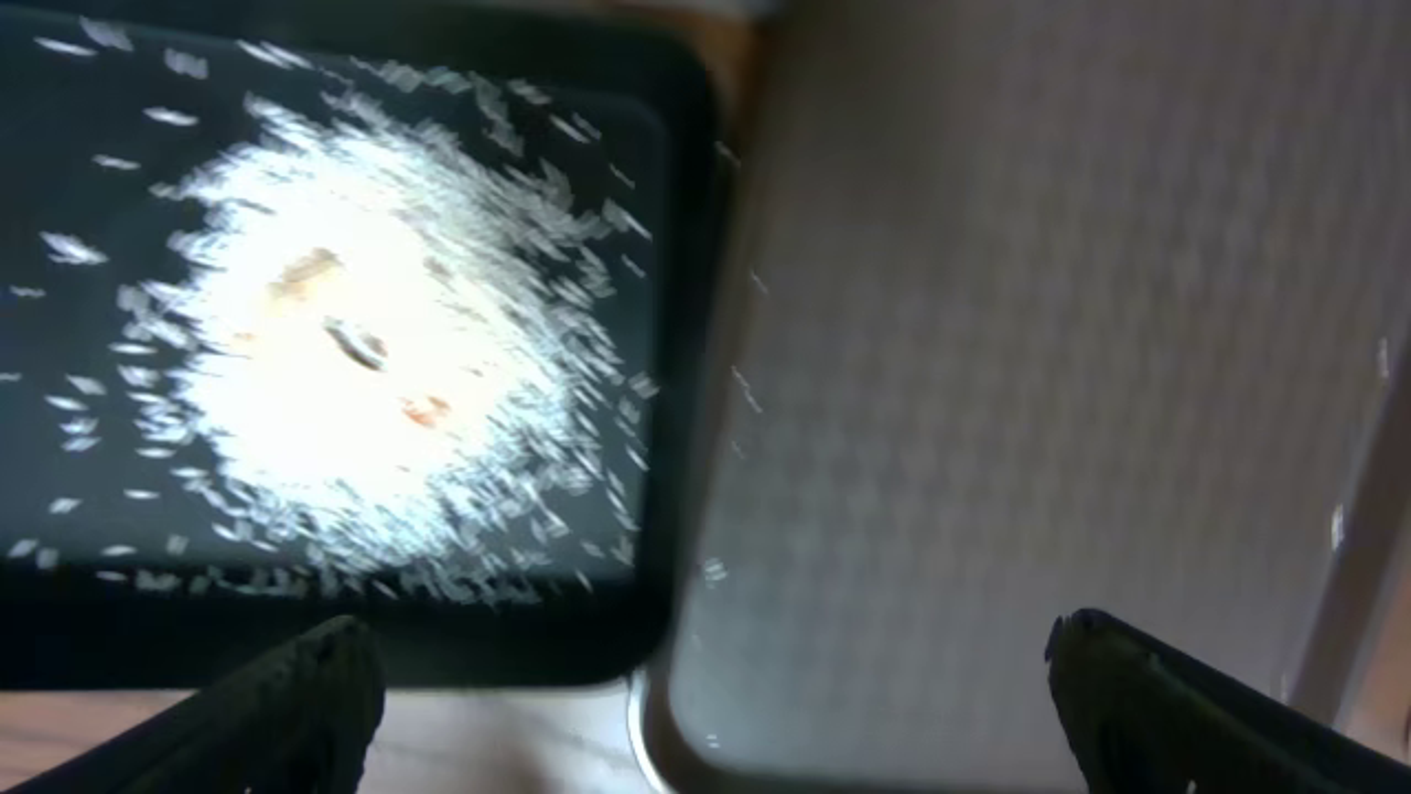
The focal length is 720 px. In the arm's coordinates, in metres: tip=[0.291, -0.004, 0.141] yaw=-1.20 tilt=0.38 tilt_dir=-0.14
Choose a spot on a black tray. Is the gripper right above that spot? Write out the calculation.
Black tray: at (104, 636)
Spot straight below the gripper: (623, 441)
Error right in the picture ~ -0.152 m
Error up in the picture ~ -0.051 m
Picture right, in the arm's axes = (cos(yaw), sin(yaw)) = (cos(-1.20), sin(-1.20)) = (0.362, -0.932)
Picture up, in the arm's axes = (-sin(yaw), cos(yaw)) = (0.932, 0.362)
Move = error right * picture right + error up * picture up = -0.152 * (0.362, -0.932) + (-0.051) * (0.932, 0.362) = (-0.103, 0.123) m
Target = tip + move = (0.291, -0.004) + (-0.103, 0.123) = (0.188, 0.119) m
Length of the move = sqrt((-0.103)**2 + 0.123**2) = 0.160 m
Lined up (within 0.02 m)? 0.160 >= 0.02, so no
